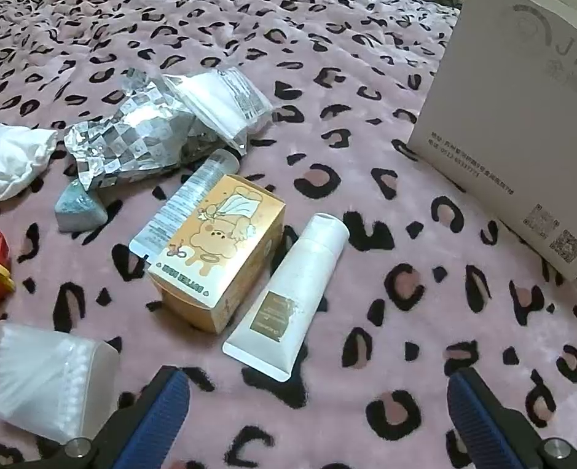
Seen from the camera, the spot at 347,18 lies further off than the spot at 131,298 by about 32 centimetres.
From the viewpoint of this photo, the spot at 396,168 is 31 centimetres away.
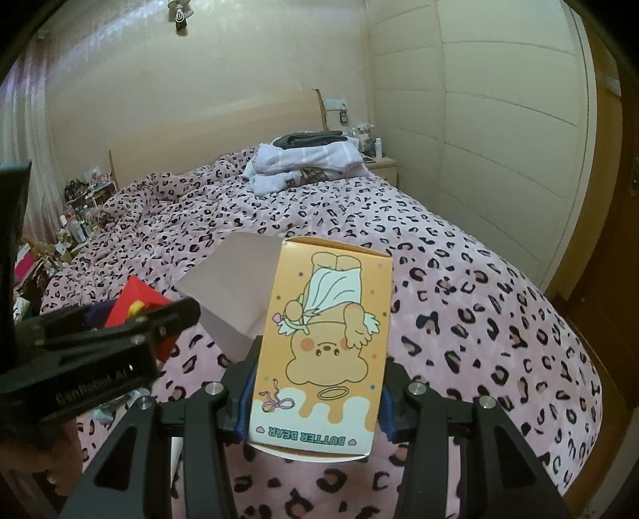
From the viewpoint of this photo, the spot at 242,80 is 123 centimetres away.
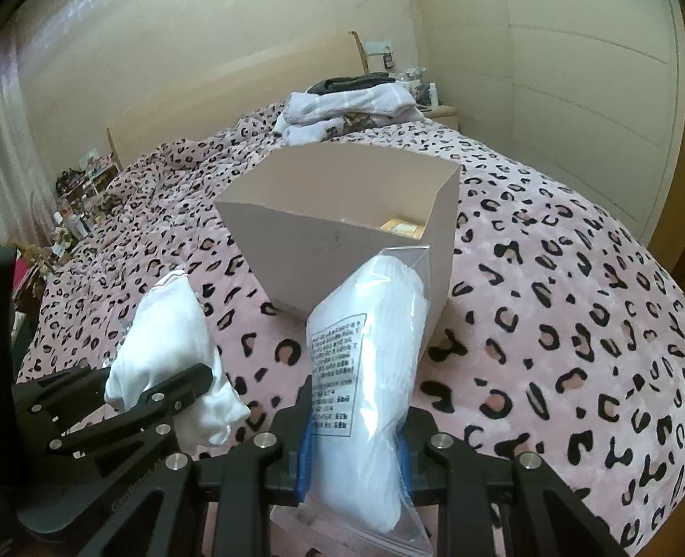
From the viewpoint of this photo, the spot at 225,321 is 38 centimetres away.
